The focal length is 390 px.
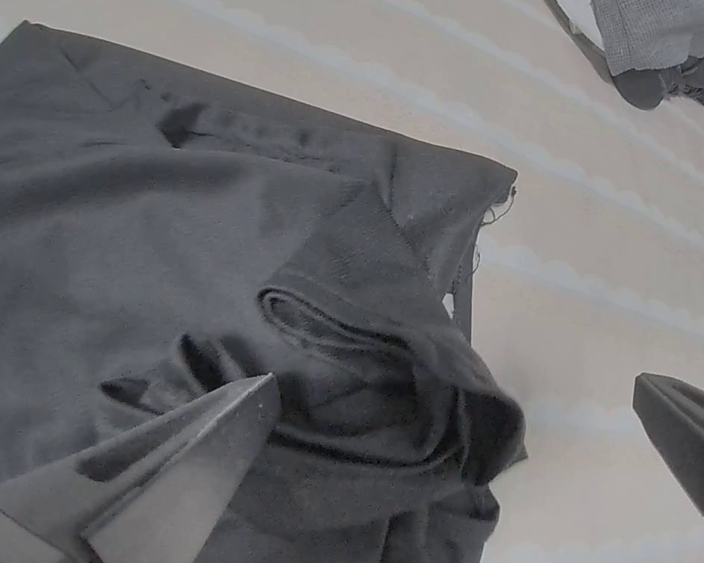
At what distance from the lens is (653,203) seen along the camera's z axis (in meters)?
0.23

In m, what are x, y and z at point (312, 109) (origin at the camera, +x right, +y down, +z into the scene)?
(-0.023, -0.084, 0.185)

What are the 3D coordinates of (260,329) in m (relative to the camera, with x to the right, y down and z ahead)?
(-0.034, 0.018, 0.147)

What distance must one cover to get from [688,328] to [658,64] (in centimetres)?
21.5

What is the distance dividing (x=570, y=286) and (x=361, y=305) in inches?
5.13

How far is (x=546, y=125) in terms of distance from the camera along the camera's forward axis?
22.6cm

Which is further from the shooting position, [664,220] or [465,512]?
[664,220]

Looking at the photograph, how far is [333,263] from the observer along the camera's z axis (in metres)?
0.16

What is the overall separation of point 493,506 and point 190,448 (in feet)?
0.46

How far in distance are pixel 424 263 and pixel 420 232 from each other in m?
0.01

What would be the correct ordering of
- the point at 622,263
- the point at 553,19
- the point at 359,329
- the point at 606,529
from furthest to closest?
the point at 553,19, the point at 622,263, the point at 606,529, the point at 359,329

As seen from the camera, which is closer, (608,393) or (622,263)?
(608,393)

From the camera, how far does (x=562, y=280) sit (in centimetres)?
20.2

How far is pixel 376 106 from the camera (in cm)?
20.1

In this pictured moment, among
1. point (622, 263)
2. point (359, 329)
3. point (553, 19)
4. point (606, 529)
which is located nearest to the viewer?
point (359, 329)

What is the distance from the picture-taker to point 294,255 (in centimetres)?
15.8

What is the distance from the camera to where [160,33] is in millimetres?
183

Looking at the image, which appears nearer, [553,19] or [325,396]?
[325,396]

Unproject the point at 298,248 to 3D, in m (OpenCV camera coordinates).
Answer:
(-0.022, -0.013, 0.160)

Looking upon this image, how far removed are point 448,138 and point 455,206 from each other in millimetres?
57

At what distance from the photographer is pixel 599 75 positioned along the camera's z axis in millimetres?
256

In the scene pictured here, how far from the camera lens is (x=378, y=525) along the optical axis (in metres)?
0.14

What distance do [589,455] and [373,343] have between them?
0.14 meters
